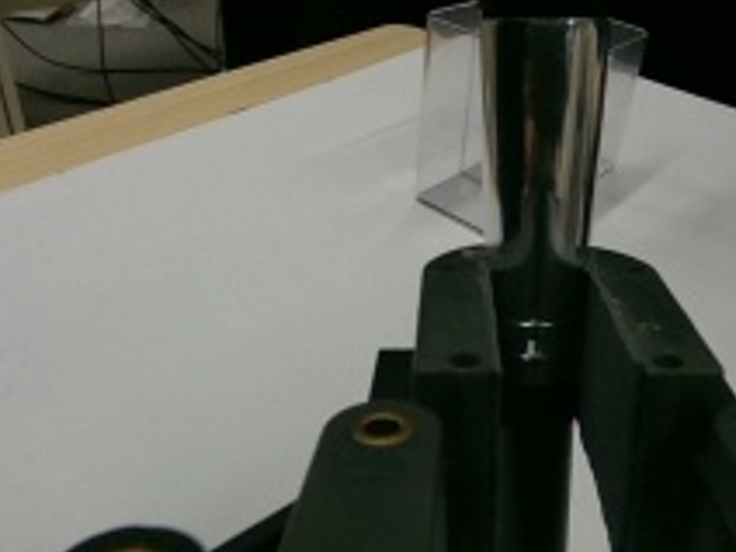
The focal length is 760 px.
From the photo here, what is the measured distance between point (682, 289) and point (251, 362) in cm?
20.4

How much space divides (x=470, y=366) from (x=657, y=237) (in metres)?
0.351

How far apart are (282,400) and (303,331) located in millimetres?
41

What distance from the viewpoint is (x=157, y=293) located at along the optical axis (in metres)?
0.338

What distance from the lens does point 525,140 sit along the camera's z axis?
0.264 ft

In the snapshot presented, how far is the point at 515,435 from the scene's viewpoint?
9.3 centimetres

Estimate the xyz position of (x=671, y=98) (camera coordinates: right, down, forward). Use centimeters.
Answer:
(23.6, -13.8, 55.7)

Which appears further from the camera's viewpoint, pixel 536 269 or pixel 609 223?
pixel 609 223

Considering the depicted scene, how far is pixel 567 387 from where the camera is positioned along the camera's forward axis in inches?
3.57

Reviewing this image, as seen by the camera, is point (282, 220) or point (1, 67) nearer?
point (282, 220)

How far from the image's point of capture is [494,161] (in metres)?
0.084

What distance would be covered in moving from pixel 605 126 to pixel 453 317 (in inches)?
14.15

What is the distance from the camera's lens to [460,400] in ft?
0.233

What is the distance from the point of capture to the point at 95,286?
1.120ft

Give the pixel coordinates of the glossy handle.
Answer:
(539, 157)

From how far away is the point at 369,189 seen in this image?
1.371 ft

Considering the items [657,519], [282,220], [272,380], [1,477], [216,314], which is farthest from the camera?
[282,220]

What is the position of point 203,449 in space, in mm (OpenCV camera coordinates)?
(-55, 59, 269)
